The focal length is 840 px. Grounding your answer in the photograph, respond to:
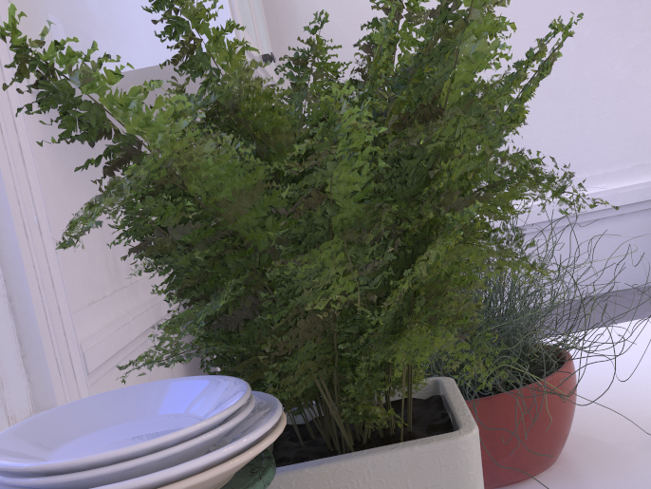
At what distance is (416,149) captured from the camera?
476mm

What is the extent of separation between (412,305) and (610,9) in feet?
7.10

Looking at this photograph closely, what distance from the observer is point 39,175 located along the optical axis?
147 cm

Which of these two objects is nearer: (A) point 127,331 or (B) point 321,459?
(B) point 321,459

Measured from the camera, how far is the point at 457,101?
46 centimetres

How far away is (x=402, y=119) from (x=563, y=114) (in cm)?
214

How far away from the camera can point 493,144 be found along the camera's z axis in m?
0.41

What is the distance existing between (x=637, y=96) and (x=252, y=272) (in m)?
2.19

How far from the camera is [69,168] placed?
1691 mm

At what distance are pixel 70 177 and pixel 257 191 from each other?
1.27m

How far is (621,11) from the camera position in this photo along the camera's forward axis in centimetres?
243

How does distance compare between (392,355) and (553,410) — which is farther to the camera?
(553,410)

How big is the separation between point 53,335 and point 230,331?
0.95 metres

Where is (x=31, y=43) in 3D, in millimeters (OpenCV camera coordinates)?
(-143, -98, 419)

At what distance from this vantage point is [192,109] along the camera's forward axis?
0.53 meters

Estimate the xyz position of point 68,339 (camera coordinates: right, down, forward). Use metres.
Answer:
(-0.44, 0.16, 1.47)

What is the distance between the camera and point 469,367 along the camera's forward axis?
0.47 m

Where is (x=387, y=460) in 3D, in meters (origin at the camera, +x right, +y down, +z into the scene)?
(0.04, 0.14, 0.55)

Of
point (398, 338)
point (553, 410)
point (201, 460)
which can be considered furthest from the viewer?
point (553, 410)

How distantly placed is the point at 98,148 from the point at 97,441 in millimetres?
1510

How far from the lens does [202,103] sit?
551mm

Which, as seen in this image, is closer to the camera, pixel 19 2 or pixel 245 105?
pixel 245 105

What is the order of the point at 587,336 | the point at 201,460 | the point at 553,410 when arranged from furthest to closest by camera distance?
the point at 587,336, the point at 553,410, the point at 201,460
